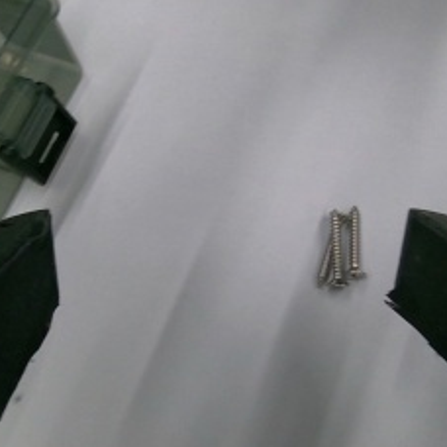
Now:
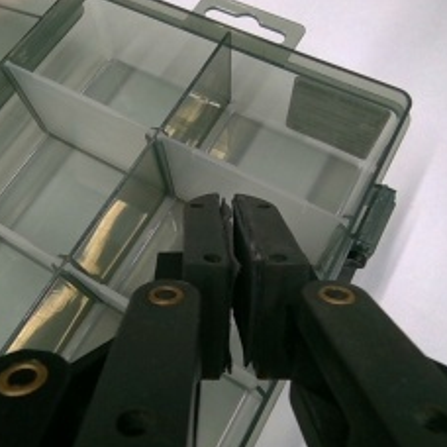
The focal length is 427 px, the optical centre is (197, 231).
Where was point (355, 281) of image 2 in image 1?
[65, 182]
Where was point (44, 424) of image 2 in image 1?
on the gripper
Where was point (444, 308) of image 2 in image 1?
[145, 195]
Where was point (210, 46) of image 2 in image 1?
out of view
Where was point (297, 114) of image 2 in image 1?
[1, 27]
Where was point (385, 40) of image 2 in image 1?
out of view
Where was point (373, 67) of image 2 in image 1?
out of view
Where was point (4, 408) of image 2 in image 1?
on the gripper
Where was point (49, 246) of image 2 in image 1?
out of view
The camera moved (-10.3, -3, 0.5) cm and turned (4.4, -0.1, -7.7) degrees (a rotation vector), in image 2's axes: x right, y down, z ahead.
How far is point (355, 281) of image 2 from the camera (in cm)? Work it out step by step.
In image 1: (65, 182)
Lens distortion: small
With the camera's turn undone = (65, 182) rotated by (-4.4, 0.1, 7.7) degrees = (72, 198)
Shift in x = 72 - 355 = -283 px
Pixels from centre = 72 - 197 = -125 px
Depth = (focal length * move right - pixels from centre * move ahead) / shift = (427 * (-10.3) - (-125) * 0.5) / (-283) = (-4398.1 - (-62.5)) / (-283) = -4335.6 / (-283) = 15.3 cm
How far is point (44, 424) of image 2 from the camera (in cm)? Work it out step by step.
In image 1: it moves with the camera, so can't triangulate
Depth by eye ~ 5.0 cm
